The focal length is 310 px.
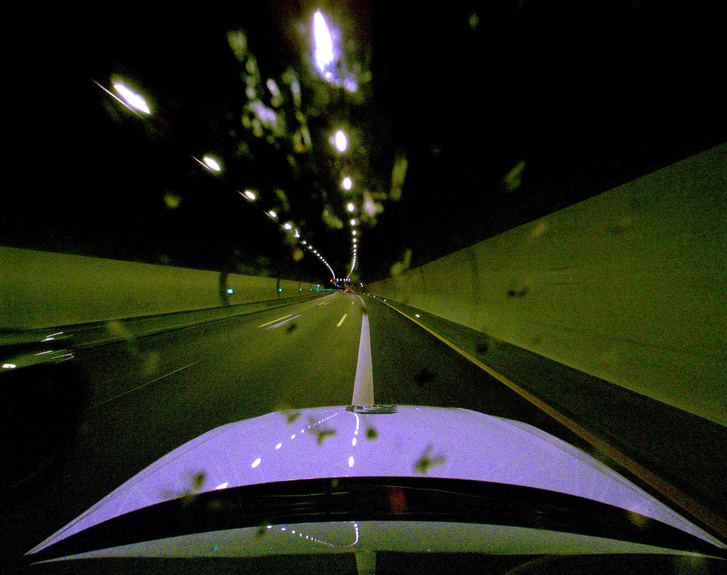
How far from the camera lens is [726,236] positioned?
3.42m

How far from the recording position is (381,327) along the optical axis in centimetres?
1242

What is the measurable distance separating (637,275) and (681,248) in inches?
29.8

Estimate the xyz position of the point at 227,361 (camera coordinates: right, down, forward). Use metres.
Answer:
(-2.88, 1.55, 6.68)

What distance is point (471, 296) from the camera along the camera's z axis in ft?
39.6

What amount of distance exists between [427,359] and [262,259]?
32.4 metres

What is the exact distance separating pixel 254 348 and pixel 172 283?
16.2 meters

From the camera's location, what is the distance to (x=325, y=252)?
5515cm

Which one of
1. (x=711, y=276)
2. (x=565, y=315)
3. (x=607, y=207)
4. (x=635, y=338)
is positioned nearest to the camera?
(x=711, y=276)

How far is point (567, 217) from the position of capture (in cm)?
589

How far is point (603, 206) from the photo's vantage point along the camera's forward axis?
4.99 m

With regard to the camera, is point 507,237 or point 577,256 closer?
point 577,256

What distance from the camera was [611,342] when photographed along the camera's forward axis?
5.02 meters

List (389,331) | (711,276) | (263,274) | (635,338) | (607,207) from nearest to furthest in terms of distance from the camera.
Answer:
(711,276) < (635,338) < (607,207) < (389,331) < (263,274)

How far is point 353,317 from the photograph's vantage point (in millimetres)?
16905

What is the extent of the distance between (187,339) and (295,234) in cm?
2625

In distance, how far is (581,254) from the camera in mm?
5760

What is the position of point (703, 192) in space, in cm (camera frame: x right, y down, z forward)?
(389, -107, 355)

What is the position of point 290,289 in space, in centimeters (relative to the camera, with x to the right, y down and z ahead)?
(-1342, 42, 5714)

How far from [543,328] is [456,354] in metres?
1.97

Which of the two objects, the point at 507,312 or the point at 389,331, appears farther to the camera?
the point at 389,331

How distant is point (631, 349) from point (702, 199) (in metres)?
2.18
